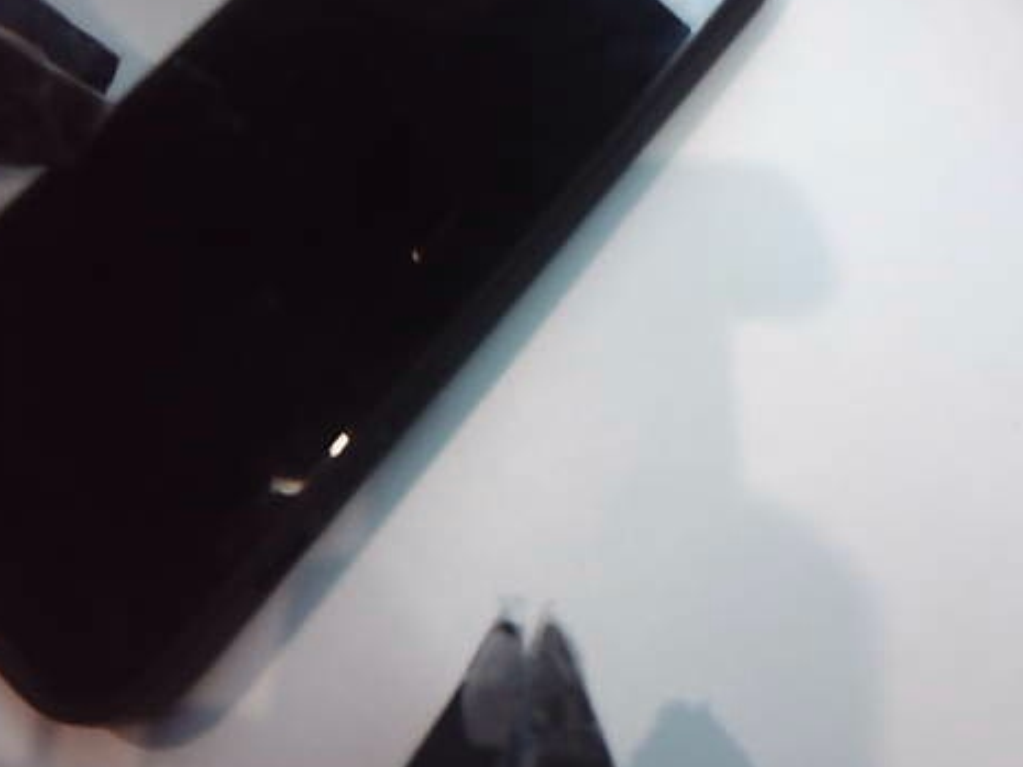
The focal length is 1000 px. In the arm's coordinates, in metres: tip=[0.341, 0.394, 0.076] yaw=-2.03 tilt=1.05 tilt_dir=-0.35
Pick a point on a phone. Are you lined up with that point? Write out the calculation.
Phone: pixel (320, 247)
Spot straight below the gripper: (605, 670)
Gap right in the picture ≈ -0.045 m
Gap up in the picture ≈ 0.059 m
Picture right, in the arm's axes = (cos(yaw), sin(yaw)) = (cos(-2.03), sin(-2.03)) = (-0.443, -0.896)
Picture up, in the arm's axes = (-sin(yaw), cos(yaw)) = (0.896, -0.443)
Move = gap right × picture right + gap up × picture up = -0.045 × (-0.443, -0.896) + 0.059 × (0.896, -0.443) = (0.073, 0.014) m
Goal = tip + move = (0.341, 0.394) + (0.073, 0.014) = (0.414, 0.408) m
Distance to move = √(0.073² + 0.014²) = 0.074 m
Lined up (within 0.02 m)? 0.074 ≥ 0.02, so no
